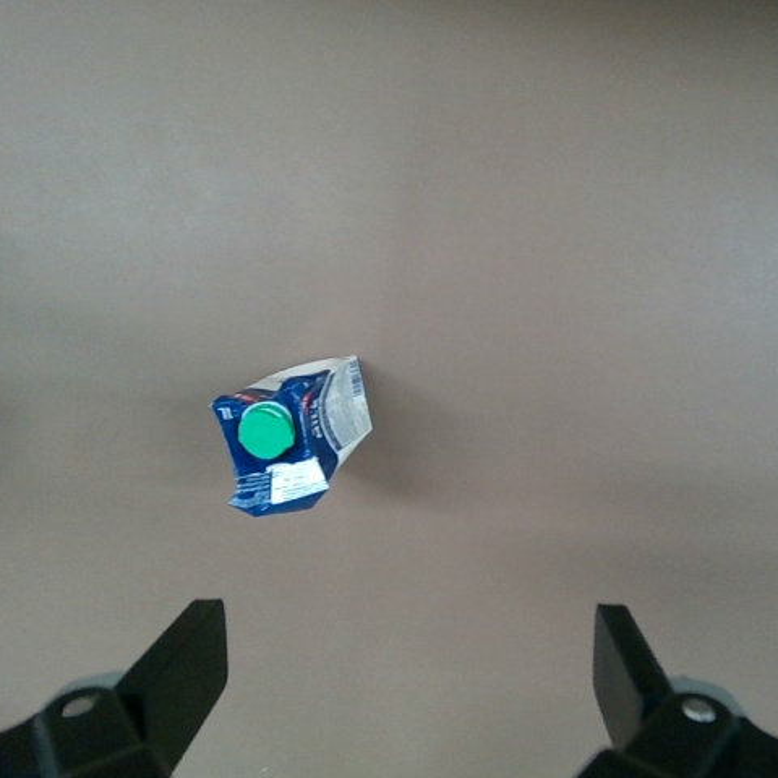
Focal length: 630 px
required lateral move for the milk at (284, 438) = left
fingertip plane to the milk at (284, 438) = 217 mm
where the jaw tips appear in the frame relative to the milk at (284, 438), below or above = below
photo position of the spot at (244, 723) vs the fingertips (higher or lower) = lower
